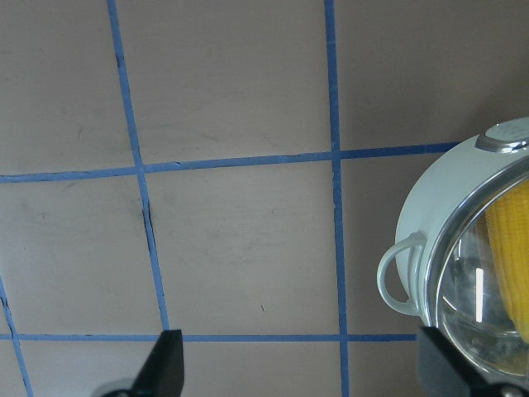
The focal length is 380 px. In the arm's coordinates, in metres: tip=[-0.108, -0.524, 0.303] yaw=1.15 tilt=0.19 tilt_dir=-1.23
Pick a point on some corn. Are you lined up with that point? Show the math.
Corn: pixel (507, 214)
Where the gripper would land: (312, 188)
Gap right in the image ≈ 0.176 m
Gap up in the image ≈ -0.002 m
Image right, in the arm's axes = (cos(yaw), sin(yaw)) = (cos(1.15), sin(1.15)) = (0.408, 0.913)
Image up, in the arm's axes = (-sin(yaw), cos(yaw)) = (-0.913, 0.408)
Move = gap right × image right + gap up × image up = 0.176 × (0.408, 0.913) + (-0.002) × (-0.913, 0.408) = (0.074, 0.160) m
Target = tip + move = (-0.108, -0.524) + (0.074, 0.160) = (-0.034, -0.364) m
Distance to move = √(0.074² + 0.160²) = 0.176 m
Lined up (within 0.02 m)? 0.176 ≥ 0.02, so no
